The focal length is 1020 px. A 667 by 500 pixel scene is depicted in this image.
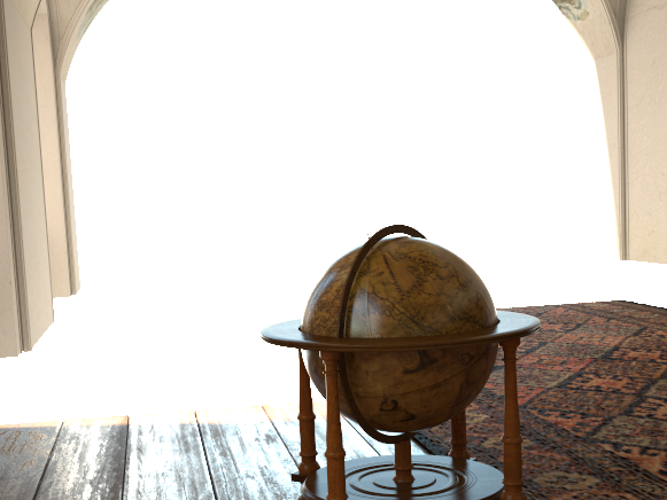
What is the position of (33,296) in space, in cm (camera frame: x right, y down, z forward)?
(-372, 57, 1241)

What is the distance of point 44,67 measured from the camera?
18698mm

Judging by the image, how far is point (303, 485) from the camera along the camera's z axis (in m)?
4.77

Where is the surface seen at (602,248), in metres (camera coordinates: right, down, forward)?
(5.70, -0.01, 22.22)

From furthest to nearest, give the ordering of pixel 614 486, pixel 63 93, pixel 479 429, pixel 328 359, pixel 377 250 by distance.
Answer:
pixel 63 93 > pixel 479 429 > pixel 614 486 > pixel 377 250 > pixel 328 359

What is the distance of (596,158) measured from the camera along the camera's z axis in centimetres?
2233

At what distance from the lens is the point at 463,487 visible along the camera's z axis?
461cm

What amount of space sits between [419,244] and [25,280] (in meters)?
8.12

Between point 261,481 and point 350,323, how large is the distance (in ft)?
5.77

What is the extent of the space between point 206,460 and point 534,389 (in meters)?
2.90

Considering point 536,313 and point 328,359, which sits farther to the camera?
point 536,313

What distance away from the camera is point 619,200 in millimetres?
21346

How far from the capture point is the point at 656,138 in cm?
1999

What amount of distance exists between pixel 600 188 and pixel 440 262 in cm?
1846

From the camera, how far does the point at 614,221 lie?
850 inches

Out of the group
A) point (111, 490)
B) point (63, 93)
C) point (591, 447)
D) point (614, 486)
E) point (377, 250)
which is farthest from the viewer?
point (63, 93)

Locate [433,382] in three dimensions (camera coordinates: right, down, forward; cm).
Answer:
(42, 57, 434)

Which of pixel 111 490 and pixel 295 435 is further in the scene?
pixel 295 435

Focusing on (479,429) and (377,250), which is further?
(479,429)

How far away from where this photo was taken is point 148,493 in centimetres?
552

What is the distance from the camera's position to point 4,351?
11.2 meters

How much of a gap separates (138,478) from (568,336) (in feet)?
19.8

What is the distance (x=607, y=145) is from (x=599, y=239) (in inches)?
79.2
